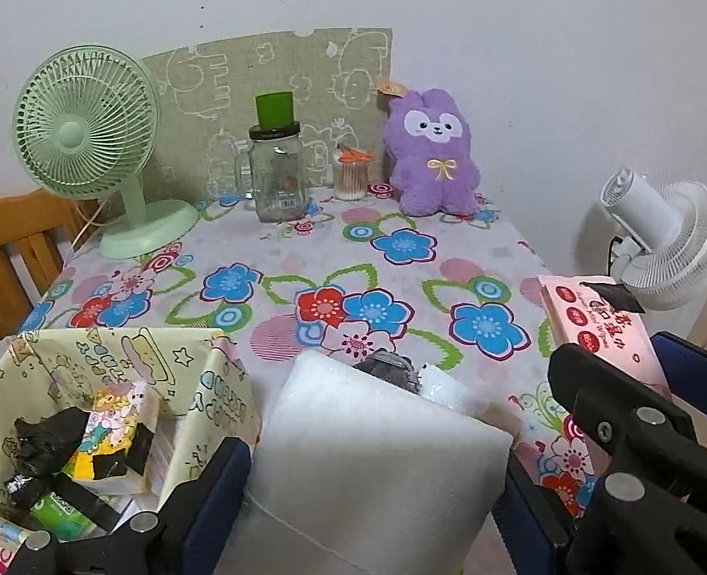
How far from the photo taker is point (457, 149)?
55.6 cm

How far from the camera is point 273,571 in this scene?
0.262 feet

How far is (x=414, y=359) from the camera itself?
0.338 m

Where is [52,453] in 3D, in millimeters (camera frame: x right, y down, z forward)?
(-213, 106, 198)

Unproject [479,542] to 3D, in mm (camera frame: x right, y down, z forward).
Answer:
(80, 157, 200)

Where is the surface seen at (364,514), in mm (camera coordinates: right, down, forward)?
(3, 55, 85)

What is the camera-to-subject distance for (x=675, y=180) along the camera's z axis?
709mm

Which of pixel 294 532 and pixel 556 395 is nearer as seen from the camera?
pixel 294 532

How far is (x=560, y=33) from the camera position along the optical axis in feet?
1.764

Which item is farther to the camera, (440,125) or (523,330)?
(440,125)

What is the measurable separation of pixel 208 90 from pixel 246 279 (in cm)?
36.6

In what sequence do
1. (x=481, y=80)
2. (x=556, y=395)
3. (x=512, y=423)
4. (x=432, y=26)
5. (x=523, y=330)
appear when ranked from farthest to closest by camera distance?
(x=481, y=80), (x=432, y=26), (x=523, y=330), (x=512, y=423), (x=556, y=395)

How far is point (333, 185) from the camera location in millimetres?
683

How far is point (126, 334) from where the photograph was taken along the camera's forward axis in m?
0.229

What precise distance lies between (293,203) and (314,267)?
140 mm

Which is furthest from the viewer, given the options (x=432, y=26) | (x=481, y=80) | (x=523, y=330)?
(x=481, y=80)

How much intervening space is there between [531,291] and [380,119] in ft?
1.295

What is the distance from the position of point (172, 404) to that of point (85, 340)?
0.080 meters

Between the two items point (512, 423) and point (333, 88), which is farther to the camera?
point (333, 88)

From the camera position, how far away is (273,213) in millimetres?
558

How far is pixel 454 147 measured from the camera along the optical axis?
0.555 meters

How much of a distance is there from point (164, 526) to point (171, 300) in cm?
40.0

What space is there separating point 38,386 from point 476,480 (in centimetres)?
32.6
